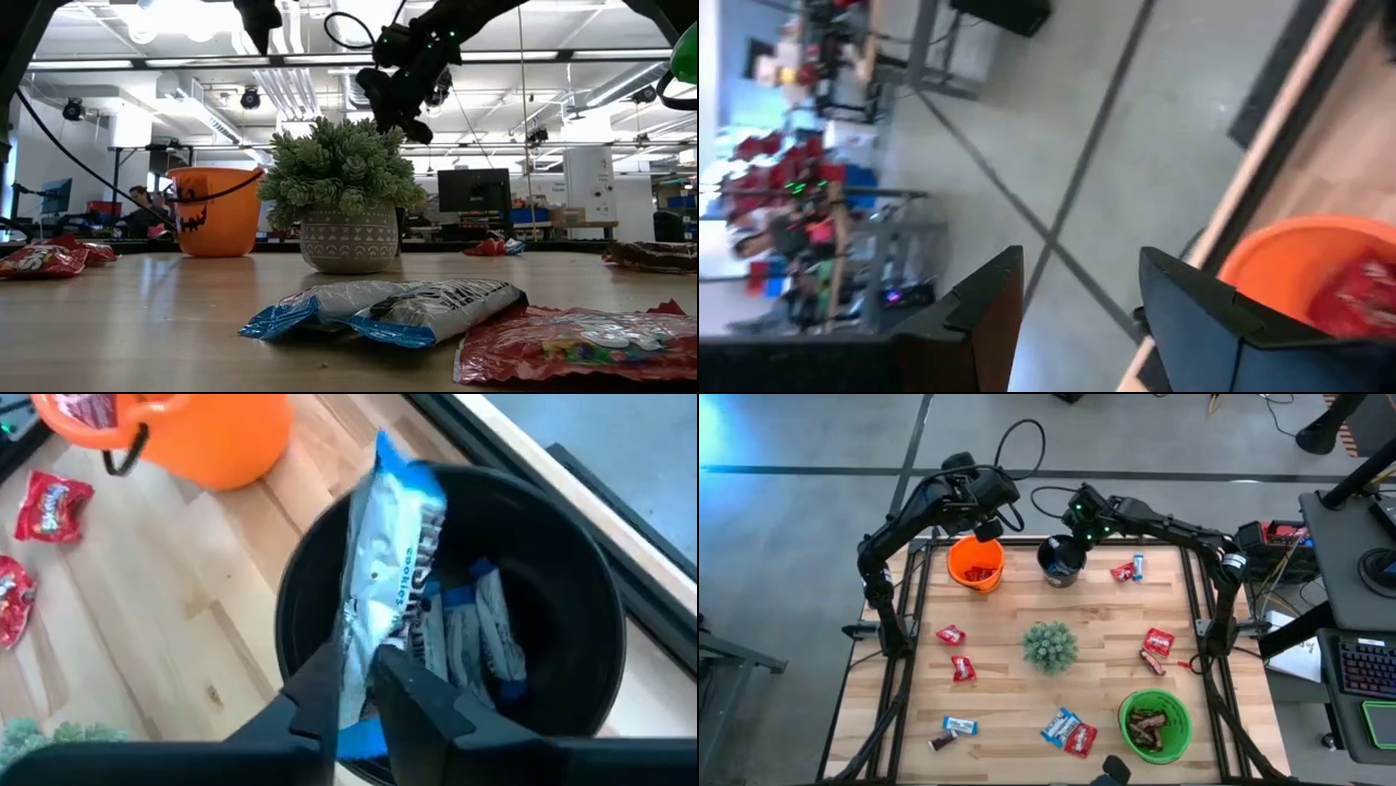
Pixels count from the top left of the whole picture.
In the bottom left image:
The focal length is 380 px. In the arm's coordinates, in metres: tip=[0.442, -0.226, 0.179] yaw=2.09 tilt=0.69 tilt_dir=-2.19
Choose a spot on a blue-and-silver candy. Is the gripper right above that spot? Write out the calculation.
Blue-and-silver candy: pixel (390, 592)
Spot straight below the gripper: (367, 664)
Error right in the image ≈ 0.008 m
Error up in the image ≈ 0.020 m
Image right, in the arm's axes = (cos(yaw), sin(yaw)) = (cos(2.09), sin(2.09)) = (-0.496, 0.868)
Image up, in the arm's axes = (-sin(yaw), cos(yaw)) = (-0.868, -0.496)
Move = error right × image right + error up × image up = 0.008 × (-0.496, 0.868) + 0.020 × (-0.868, -0.496) = (-0.021, -0.003) m
Target = tip + move = (0.442, -0.226) + (-0.021, -0.003) = (0.421, -0.229) m
Distance to move = √((-0.021)² + (-0.003)²) = 0.021 m
Lined up (within 0.02 m)? 0.021 ≥ 0.02, so no
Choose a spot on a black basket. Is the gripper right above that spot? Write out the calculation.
Black basket: pixel (576, 569)
Spot straight below the gripper: (367, 664)
Error right in the image ≈ 0.077 m
Error up in the image ≈ 0.046 m
Image right, in the arm's axes = (cos(yaw), sin(yaw)) = (cos(2.09), sin(2.09)) = (-0.496, 0.868)
Image up, in the arm's axes = (-sin(yaw), cos(yaw)) = (-0.868, -0.496)
Move = error right × image right + error up × image up = 0.077 × (-0.496, 0.868) + 0.046 × (-0.868, -0.496) = (-0.078, 0.044) m
Target = tip + move = (0.442, -0.226) + (-0.078, 0.044) = (0.364, -0.182) m
Distance to move = √((-0.078)² + 0.044²) = 0.090 m
Lined up (within 0.02 m)? 0.090 ≥ 0.02, so no
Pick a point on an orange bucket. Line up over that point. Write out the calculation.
Orange bucket: pixel (194, 435)
Spot straight below the gripper: (367, 664)
Error right in the image ≈ -0.122 m
Error up in the image ≈ 0.150 m
Image right, in the arm's axes = (cos(yaw), sin(yaw)) = (cos(2.09), sin(2.09)) = (-0.496, 0.868)
Image up, in the arm's axes = (-sin(yaw), cos(yaw)) = (-0.868, -0.496)
Move = error right × image right + error up × image up = -0.122 × (-0.496, 0.868) + 0.150 × (-0.868, -0.496) = (-0.070, -0.180) m
Target = tip + move = (0.442, -0.226) + (-0.070, -0.180) = (0.372, -0.406) m
Distance to move = √((-0.070)² + (-0.180)²) = 0.193 m
Lined up before the move (within 0.02 m)? 0.193 ≥ 0.02, so no
